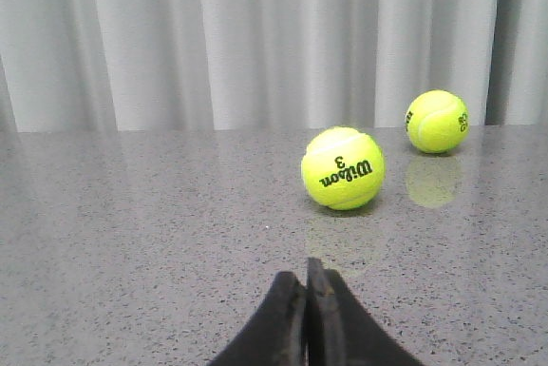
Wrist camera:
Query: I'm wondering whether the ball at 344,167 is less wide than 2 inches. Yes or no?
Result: No.
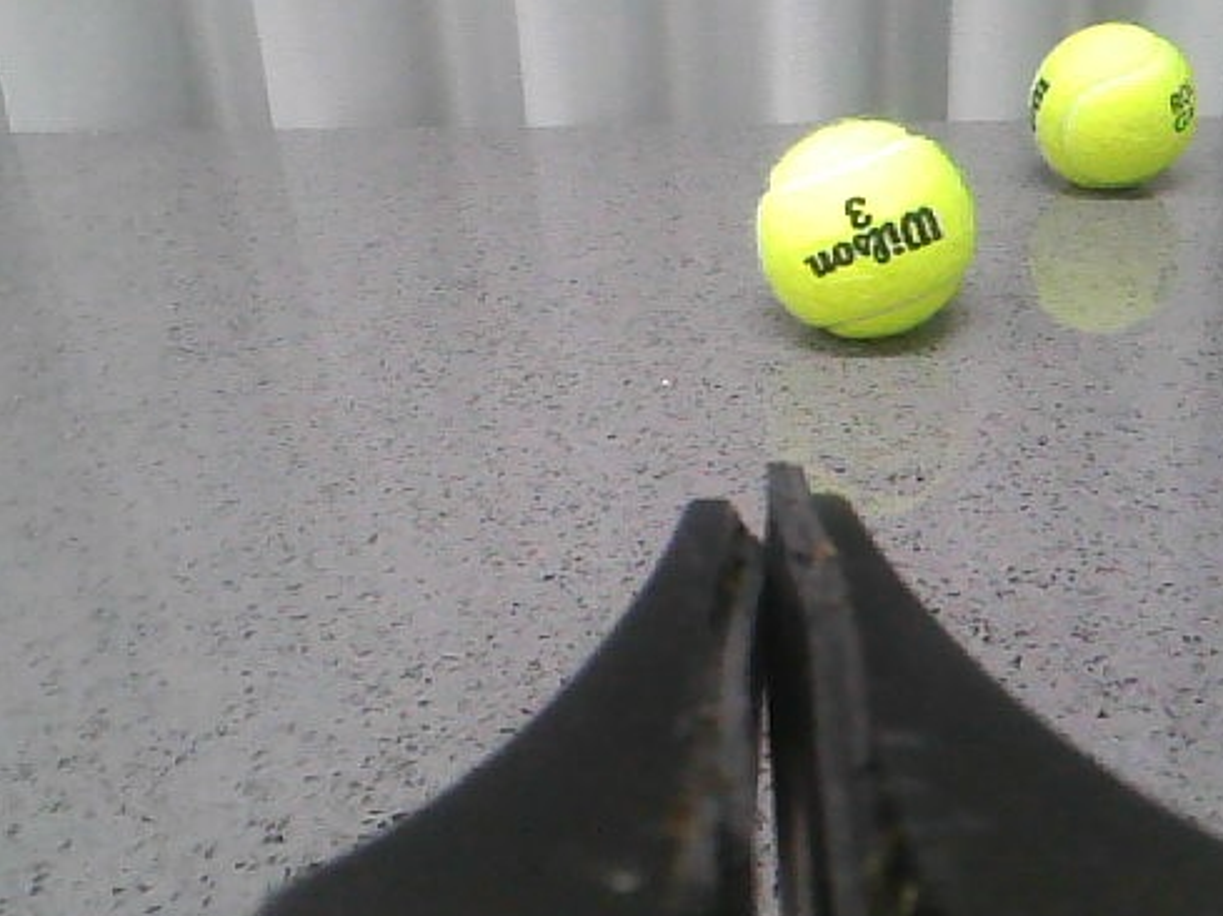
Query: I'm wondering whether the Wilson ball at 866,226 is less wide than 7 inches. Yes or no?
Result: Yes.
